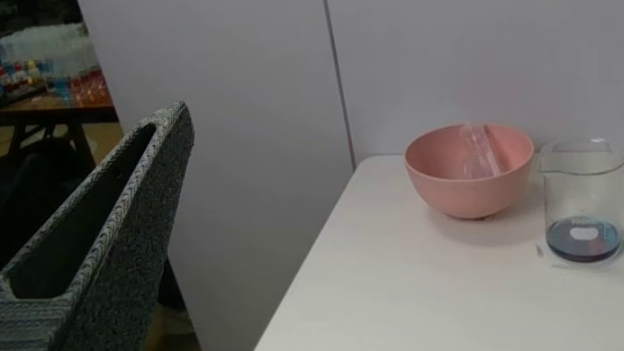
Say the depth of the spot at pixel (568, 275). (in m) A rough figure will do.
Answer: The camera is 0.54 meters from the spot at pixel (568, 275).
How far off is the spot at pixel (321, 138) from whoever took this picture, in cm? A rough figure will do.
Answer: Estimated at 87 centimeters.
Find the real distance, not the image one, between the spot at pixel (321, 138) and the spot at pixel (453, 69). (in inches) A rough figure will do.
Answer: Close to 9 inches.
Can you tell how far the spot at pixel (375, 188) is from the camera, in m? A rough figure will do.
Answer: It's roughly 0.76 meters from the lens.
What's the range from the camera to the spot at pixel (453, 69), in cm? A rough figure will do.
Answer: Looks like 75 centimeters.
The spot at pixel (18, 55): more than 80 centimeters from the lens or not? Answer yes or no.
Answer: yes
